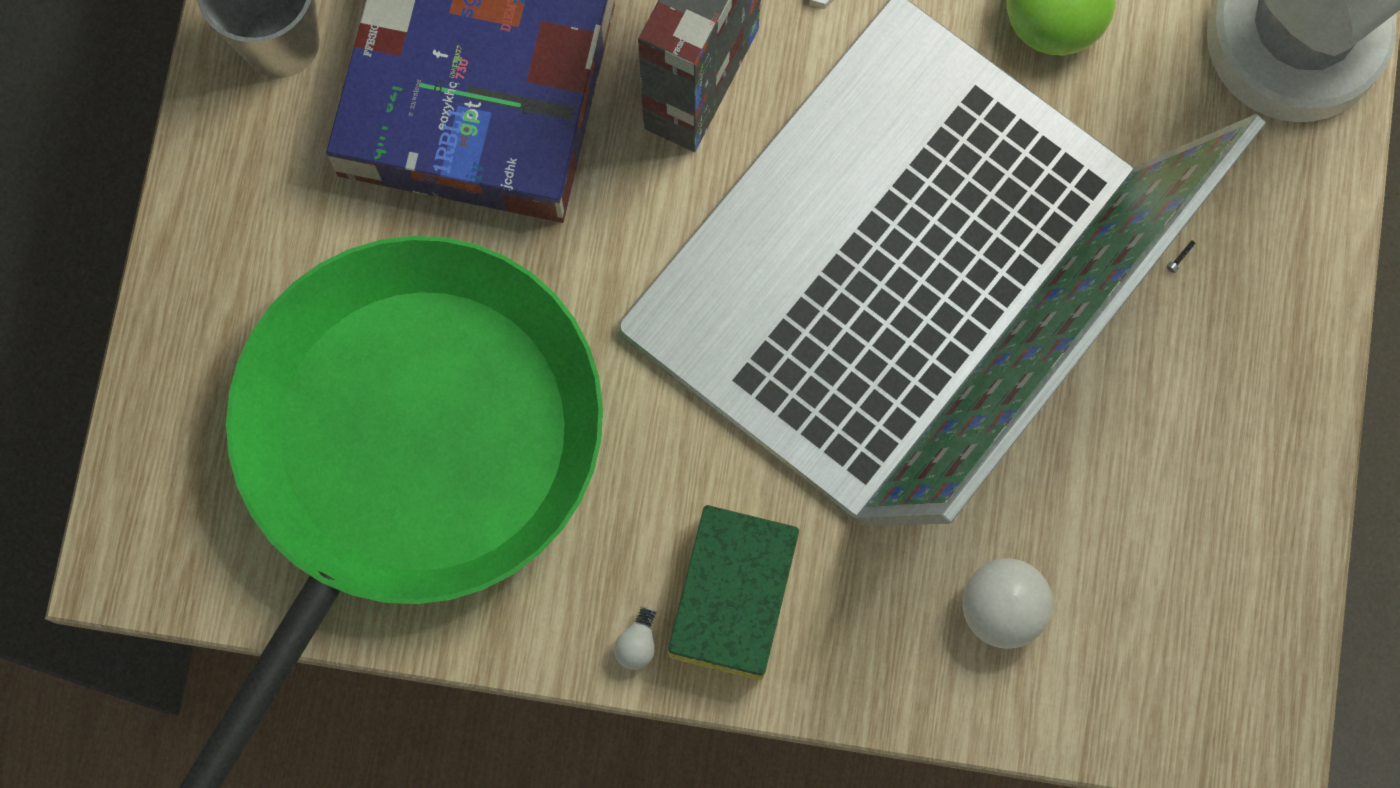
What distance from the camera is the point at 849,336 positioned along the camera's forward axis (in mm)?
1452

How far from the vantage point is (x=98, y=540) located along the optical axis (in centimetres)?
143.4

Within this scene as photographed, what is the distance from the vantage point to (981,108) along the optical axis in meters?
1.487

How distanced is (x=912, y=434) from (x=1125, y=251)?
0.650 ft

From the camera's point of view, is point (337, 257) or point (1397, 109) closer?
point (337, 257)

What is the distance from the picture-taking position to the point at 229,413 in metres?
1.406

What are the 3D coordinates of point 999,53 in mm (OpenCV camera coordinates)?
(205, -233, 1509)

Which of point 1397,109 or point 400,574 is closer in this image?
point 400,574

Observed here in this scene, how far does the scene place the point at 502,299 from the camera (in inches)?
57.24

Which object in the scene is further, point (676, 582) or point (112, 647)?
point (112, 647)

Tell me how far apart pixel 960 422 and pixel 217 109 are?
21.58 inches

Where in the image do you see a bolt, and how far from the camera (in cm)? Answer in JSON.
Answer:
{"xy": [1181, 256], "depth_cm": 147.3}

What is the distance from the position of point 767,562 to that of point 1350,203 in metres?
0.469

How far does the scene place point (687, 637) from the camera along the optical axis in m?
1.383

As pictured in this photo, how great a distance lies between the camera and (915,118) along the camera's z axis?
4.876ft

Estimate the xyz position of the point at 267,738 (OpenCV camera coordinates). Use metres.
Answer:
(-0.456, 0.363, 2.327)

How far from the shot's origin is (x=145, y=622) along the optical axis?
1.422m

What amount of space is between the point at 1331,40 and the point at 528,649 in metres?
0.631

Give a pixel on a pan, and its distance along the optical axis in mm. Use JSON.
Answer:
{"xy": [403, 438], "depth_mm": 1445}
